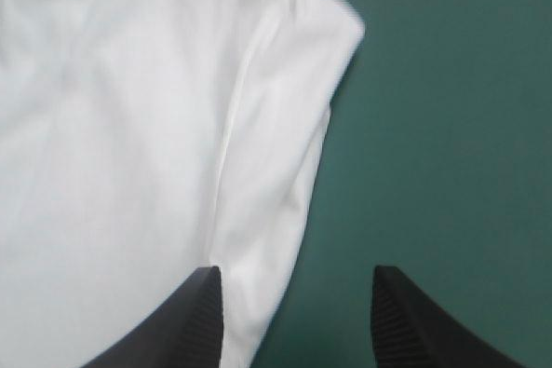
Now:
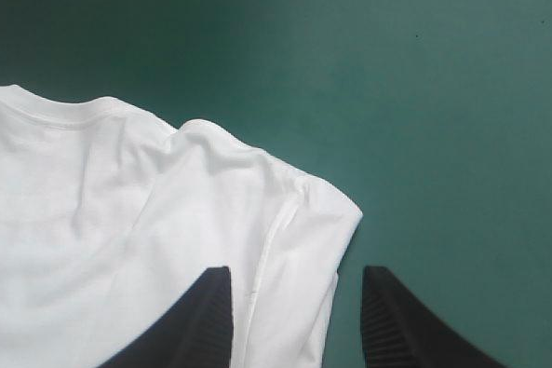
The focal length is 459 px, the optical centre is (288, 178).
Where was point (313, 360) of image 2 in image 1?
[298, 209]
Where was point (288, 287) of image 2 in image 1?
[268, 122]
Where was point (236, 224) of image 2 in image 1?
[202, 46]
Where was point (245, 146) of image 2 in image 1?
out of view
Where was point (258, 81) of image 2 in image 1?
out of view
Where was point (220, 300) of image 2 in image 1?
on the gripper
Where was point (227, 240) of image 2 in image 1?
[191, 67]
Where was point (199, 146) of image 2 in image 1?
out of view
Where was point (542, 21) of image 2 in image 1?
out of view
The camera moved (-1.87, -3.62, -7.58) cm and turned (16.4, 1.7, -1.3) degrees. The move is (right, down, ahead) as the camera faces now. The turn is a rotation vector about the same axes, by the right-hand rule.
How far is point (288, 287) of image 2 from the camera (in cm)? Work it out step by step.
Match in image 1: (268, 122)
Lens distortion: small
Corrected for the turn = (268, 122) rotated by (-16.4, -1.7, 1.3) degrees = (254, 254)
Shift in x = 254 - 288 = -34 px
Pixels from centre = 254 - 288 = -34 px
Depth = (focal length · move right - pixels from centre · move ahead) / shift = (459 · (-1.87) - (-34) · (-7.58)) / (-34) = (-858.33 - 257.72) / (-34) = -1116.05 / (-34) = 32.8 cm
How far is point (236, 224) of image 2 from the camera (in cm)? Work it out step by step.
Match in image 1: (202, 46)
Lens distortion: small
Corrected for the turn = (202, 46) rotated by (-16.4, -1.7, 1.3) degrees = (193, 179)
Shift in y = 179 - 224 = -45 px
Pixels from centre = 179 - 178 = 1 px
Depth = (focal length · move down - pixels from centre · move ahead) / shift = (459 · (-3.62) - 1 · (-7.58)) / (-45) = (-1661.58 - (-7.58)) / (-45) = -1654 / (-45) = 36.8 cm
